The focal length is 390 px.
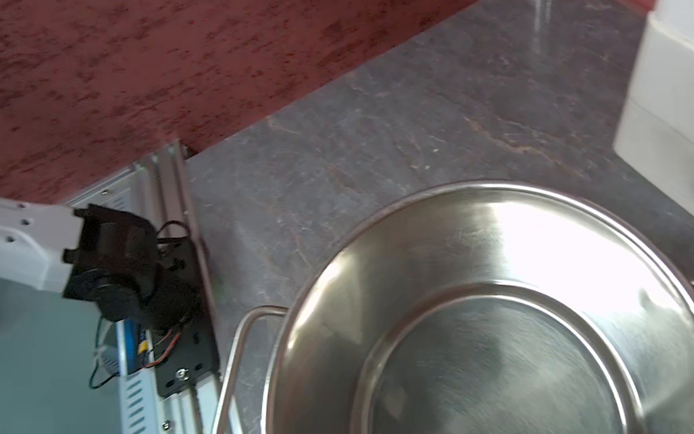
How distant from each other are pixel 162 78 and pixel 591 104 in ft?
2.025

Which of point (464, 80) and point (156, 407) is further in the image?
point (464, 80)

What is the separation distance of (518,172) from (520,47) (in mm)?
228

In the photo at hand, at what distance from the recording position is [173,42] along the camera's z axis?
2.119ft

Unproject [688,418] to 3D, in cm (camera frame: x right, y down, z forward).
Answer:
(20.8, 11.4, 19.7)

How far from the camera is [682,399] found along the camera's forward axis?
0.668ft

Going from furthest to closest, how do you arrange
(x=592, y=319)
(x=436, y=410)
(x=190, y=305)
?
1. (x=190, y=305)
2. (x=436, y=410)
3. (x=592, y=319)

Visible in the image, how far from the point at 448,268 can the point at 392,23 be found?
1.656 feet

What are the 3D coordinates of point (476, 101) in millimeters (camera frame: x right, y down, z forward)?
(189, -153, 562)

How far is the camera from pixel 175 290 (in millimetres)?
488

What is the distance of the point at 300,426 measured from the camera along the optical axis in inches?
10.82

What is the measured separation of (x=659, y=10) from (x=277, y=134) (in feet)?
1.682

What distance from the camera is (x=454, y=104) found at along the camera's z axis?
572 mm

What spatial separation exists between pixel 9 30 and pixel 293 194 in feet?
1.222

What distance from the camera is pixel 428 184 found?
51.2 cm

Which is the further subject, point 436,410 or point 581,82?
point 581,82

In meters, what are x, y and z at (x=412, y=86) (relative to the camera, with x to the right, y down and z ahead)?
(0.106, -0.185, 0.623)

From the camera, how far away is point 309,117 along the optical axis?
2.171 feet

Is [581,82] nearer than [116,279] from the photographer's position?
No

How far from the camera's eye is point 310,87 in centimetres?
75.6

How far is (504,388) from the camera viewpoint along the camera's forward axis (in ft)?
1.130

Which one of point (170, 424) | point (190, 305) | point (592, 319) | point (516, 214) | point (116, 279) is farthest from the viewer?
point (190, 305)

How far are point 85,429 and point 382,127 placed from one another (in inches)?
19.74
